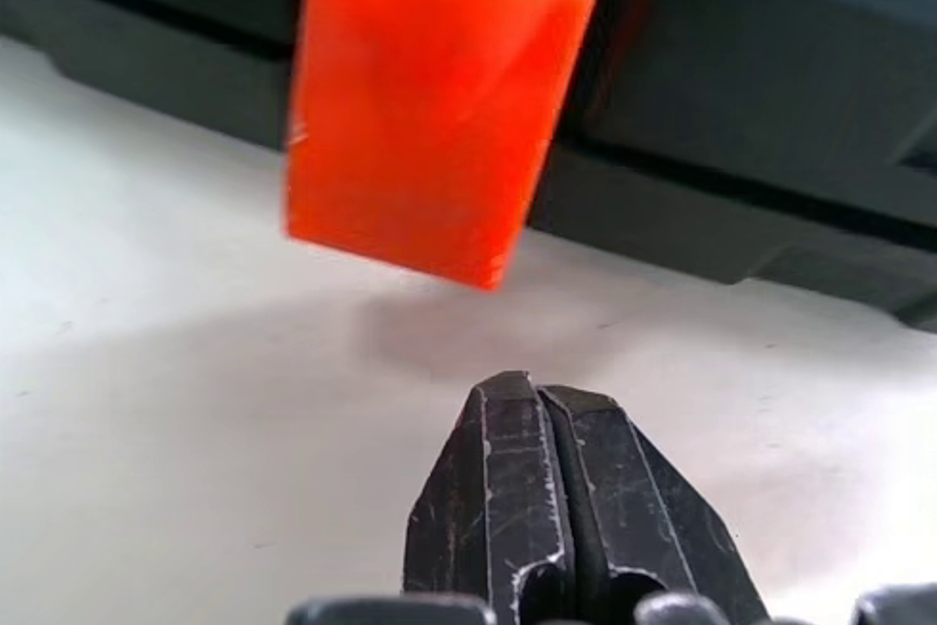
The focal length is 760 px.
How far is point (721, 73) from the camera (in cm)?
8.6
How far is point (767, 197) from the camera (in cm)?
10.4
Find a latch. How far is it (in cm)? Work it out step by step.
Location: (431, 104)
Edges: (292, 71), (551, 140)
Size in pixels = √((551 - 292)² + (140 - 71)²) = 268 px
True size ≈ 2.8 cm
Distance = focal length × true size / size in pixels = 760 × 2.8 / 268 = 7.9 cm
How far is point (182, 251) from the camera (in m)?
0.121
